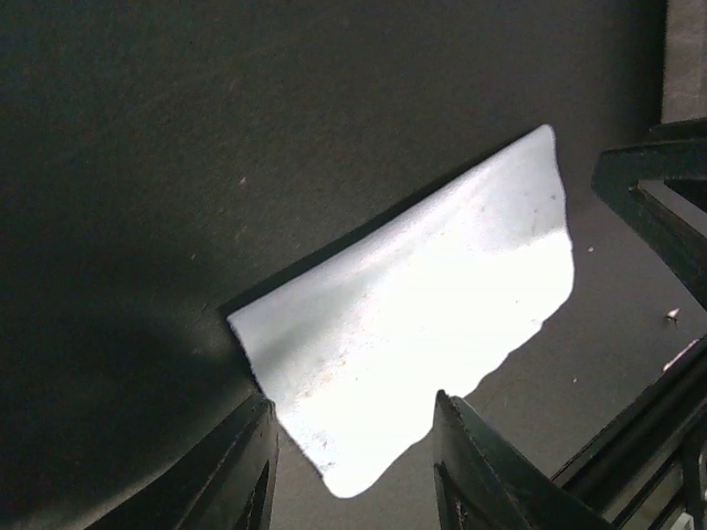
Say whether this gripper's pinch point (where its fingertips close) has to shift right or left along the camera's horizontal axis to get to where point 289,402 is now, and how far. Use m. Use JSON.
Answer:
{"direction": "left", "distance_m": 0.019}

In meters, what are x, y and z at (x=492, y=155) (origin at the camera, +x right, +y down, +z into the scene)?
(0.051, -0.042, 0.160)

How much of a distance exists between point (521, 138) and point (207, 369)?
141 mm

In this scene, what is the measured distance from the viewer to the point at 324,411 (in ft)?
0.418

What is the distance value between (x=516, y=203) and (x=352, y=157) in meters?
0.074

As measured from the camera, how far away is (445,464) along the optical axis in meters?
0.088

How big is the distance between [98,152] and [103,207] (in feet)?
0.038

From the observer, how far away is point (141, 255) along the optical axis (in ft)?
0.326

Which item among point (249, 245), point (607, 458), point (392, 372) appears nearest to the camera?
point (249, 245)

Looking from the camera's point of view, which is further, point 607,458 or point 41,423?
point 607,458

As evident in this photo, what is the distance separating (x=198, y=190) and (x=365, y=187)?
4.9 centimetres

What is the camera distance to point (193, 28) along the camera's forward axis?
102mm

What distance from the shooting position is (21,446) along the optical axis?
0.090 meters

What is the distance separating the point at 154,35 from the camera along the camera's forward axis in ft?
0.319

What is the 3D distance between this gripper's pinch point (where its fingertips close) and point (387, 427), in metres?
0.050

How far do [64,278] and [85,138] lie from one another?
3.0 centimetres

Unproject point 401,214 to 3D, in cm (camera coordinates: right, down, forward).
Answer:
(1.5, -1.7, 13.8)

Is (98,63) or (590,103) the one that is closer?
(98,63)

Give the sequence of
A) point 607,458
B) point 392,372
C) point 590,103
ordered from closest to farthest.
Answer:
point 392,372
point 590,103
point 607,458

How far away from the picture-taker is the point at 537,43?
0.554 ft

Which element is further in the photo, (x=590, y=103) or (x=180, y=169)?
(x=590, y=103)

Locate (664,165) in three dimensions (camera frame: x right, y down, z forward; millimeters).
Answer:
(95, -32, 131)

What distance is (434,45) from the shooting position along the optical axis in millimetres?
141

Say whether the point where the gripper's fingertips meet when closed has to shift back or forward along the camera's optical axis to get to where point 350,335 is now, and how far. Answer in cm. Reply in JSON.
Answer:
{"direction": "forward", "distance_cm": 3.5}

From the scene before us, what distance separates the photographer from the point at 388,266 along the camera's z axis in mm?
135

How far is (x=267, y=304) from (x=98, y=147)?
0.175 feet

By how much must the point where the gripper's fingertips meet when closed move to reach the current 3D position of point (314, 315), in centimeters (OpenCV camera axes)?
(-1.2, -2.0, 2.7)
